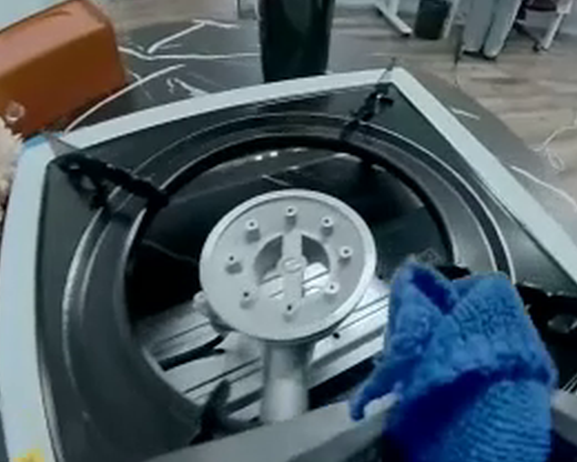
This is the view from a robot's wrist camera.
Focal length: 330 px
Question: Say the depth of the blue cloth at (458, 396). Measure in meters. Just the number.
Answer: 0.067

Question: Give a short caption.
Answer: Workspace close-up with a disc-topped metal part

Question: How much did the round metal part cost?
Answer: Can't tell from the photo

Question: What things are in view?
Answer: Round metal part, black ring frame, blue cloth, orange-brown box, dark cylinder, table

